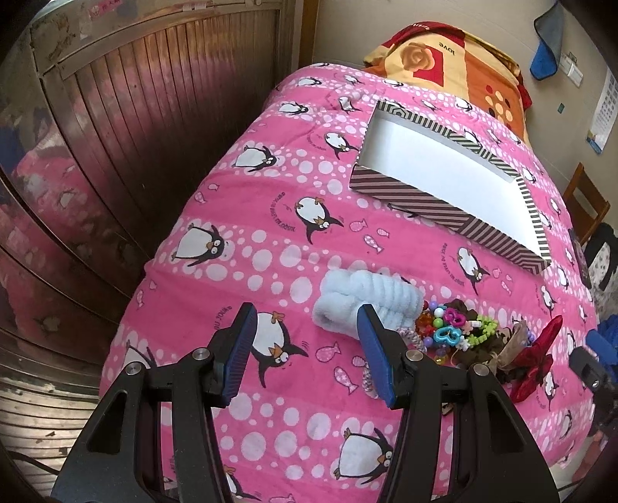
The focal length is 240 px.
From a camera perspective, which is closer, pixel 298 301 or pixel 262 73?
pixel 298 301

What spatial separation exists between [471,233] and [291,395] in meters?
0.262

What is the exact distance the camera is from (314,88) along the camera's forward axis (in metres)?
0.383

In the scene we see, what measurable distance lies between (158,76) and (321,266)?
0.338 meters

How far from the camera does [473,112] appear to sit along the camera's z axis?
0.413m

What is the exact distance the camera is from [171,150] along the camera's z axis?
12.58 inches

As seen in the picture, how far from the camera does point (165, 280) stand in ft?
0.618

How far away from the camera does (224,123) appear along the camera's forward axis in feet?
1.486

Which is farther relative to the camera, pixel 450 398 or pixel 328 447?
pixel 328 447

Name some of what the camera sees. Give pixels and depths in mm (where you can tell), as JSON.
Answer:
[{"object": "fluffy light-blue band", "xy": [380, 290]}, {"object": "brown wooden panel wall", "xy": [134, 136], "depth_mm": 228}]

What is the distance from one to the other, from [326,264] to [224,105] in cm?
43.5

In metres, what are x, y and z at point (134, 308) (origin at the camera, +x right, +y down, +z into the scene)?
(-0.157, 0.051, 0.174)

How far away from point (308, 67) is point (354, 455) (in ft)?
2.321

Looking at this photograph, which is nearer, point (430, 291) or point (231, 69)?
point (430, 291)

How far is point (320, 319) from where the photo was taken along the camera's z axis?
6.60 inches

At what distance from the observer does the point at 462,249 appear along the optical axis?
0.241m

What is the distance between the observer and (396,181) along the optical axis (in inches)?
9.06

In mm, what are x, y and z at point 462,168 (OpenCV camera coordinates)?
(271, -146, 328)
